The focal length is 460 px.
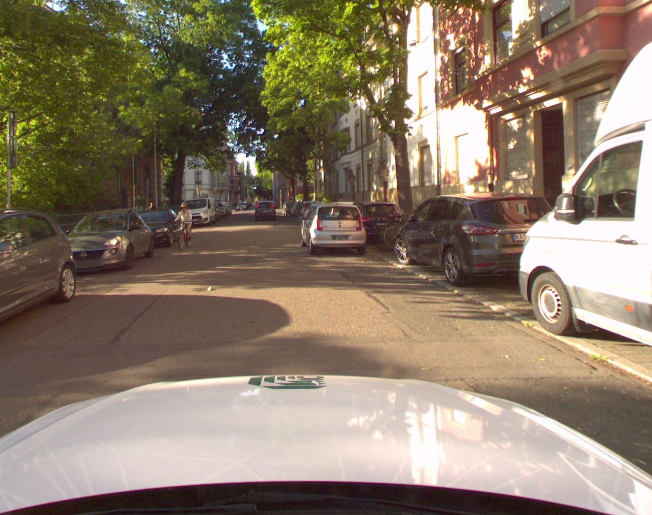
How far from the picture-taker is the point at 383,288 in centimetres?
841

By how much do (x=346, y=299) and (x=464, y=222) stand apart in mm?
2600

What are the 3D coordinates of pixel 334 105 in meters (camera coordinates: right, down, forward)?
(0.40, -8.48, 25.49)

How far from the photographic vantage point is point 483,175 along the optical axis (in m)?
15.4

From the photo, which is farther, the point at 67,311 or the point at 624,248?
the point at 67,311

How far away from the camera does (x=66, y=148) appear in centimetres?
1633

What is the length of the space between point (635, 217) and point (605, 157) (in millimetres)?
696

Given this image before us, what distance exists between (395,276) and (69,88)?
24.8 feet

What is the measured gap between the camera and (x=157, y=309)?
6.81 m

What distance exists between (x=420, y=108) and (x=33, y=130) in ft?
51.3

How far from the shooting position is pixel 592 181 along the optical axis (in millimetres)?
4955

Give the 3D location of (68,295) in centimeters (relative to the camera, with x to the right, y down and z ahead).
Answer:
(-427, 63, 738)

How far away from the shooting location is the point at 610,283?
479cm

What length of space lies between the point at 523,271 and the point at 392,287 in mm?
2641

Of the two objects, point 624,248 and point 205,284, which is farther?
point 205,284

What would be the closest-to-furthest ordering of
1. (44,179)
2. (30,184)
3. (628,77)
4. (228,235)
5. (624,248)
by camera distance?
(628,77), (624,248), (30,184), (44,179), (228,235)

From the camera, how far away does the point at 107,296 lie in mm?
7793

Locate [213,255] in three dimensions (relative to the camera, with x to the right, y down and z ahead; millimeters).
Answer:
(-3356, -78, 13397)

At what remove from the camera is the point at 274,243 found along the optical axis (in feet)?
54.7

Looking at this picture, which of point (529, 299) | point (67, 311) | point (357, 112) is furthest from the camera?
point (357, 112)

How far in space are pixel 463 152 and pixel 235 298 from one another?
12.4m

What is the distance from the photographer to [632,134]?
4340 millimetres

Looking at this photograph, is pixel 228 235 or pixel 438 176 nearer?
pixel 438 176
